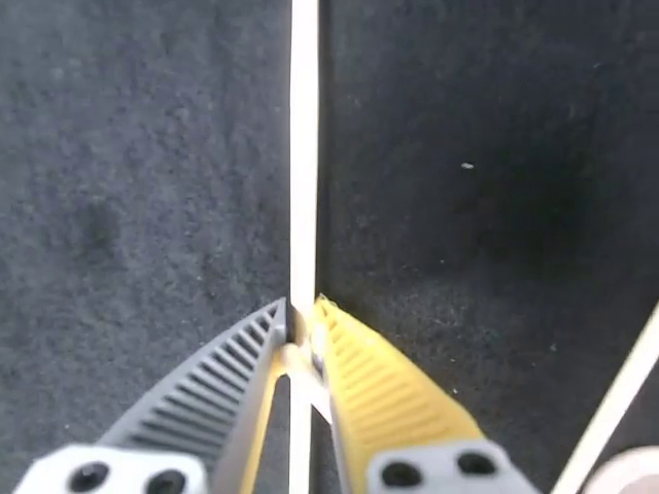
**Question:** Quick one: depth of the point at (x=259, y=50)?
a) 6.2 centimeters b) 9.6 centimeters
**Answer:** b

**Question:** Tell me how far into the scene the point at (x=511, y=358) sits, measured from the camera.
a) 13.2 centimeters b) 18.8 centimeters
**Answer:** a

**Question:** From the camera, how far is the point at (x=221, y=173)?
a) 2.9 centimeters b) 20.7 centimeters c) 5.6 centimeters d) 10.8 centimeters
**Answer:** d

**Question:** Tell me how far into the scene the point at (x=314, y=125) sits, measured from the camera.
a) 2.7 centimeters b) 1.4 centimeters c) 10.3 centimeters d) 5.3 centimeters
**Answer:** c

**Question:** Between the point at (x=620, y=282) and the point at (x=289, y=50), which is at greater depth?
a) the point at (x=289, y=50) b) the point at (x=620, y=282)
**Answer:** b

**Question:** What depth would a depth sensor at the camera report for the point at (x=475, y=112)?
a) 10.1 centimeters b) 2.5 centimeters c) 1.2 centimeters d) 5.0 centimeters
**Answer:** a

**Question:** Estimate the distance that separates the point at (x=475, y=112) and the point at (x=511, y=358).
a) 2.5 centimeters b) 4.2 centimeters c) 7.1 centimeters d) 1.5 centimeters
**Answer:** c

